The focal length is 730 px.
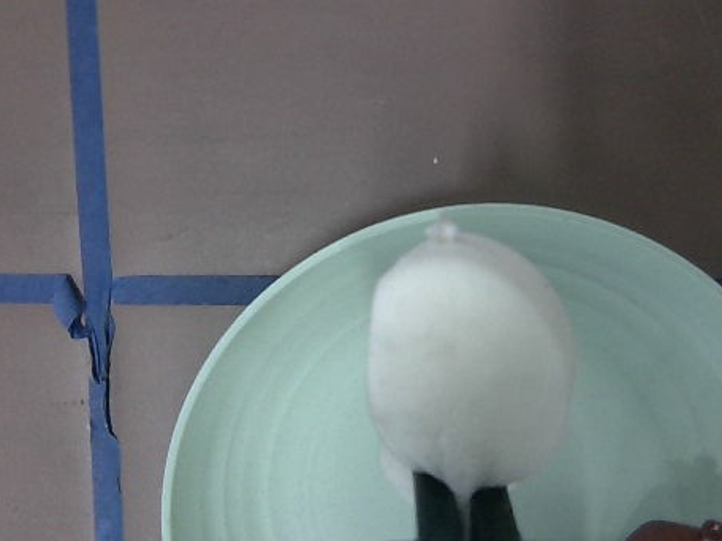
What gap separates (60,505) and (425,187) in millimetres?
167

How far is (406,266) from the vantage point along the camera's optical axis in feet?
0.556

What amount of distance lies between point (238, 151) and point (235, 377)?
72 millimetres

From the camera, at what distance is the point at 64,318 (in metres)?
0.251

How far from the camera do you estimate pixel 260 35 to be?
9.12 inches

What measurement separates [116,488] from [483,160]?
0.548 feet

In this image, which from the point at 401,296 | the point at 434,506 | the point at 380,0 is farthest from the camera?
the point at 380,0

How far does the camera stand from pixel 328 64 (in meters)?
0.231

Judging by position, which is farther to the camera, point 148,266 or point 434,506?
point 148,266

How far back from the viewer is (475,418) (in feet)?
0.552

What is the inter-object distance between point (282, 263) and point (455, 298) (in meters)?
0.088

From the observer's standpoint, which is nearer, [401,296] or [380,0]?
[401,296]

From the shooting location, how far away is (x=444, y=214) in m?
0.212

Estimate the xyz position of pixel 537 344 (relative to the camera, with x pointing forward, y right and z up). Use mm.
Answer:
(172, 42, -17)

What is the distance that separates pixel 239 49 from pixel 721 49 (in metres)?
0.150

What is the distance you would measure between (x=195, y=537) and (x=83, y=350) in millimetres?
72

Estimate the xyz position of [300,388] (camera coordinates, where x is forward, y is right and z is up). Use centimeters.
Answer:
(23.9, -1.9, -3.8)

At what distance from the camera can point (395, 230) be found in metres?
0.212

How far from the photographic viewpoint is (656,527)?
222 mm

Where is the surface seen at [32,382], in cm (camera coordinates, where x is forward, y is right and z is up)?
(25.6, -11.1, -3.8)

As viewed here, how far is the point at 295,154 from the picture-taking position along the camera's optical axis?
23.6 cm

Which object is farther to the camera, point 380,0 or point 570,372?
point 380,0

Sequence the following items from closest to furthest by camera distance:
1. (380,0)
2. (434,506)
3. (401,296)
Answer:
(434,506), (401,296), (380,0)
